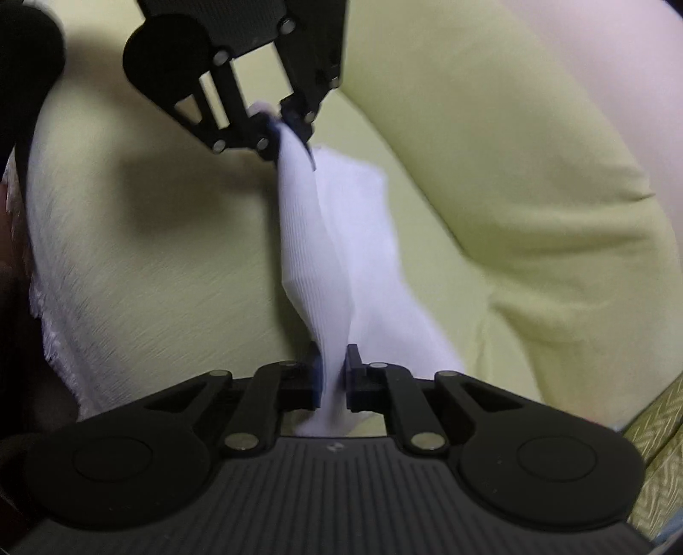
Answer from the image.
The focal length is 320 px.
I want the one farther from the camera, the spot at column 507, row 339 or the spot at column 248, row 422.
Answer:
the spot at column 507, row 339
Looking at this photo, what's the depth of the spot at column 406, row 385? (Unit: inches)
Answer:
3.3 inches
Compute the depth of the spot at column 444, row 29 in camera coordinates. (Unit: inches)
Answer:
17.6 inches
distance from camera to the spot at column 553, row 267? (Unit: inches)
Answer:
18.6 inches
